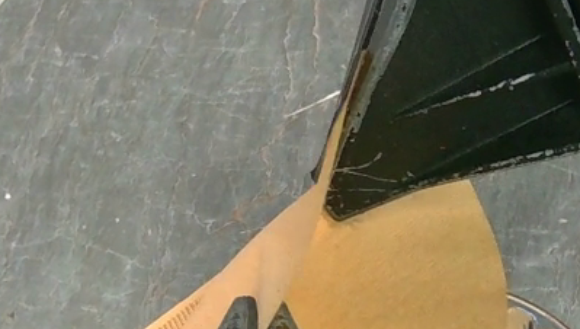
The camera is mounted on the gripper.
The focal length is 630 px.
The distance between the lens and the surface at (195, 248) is 16.5 in.
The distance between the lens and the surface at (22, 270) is 17.3 in.
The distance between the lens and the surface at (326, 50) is 18.4 in.
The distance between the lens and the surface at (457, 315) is 6.6 in.
